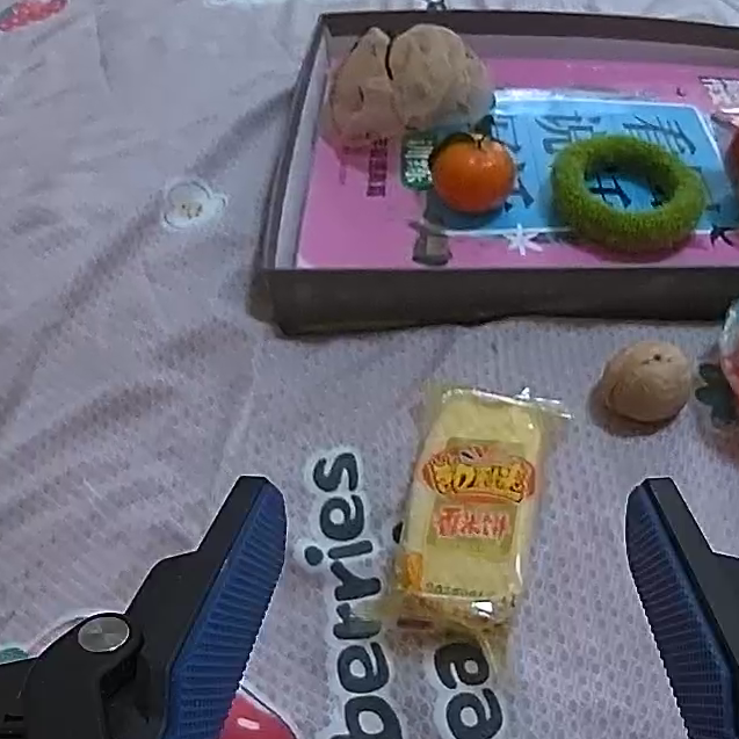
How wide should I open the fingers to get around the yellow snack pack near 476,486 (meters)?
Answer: 0.040 m
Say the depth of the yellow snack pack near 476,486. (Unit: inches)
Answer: 8.7 in
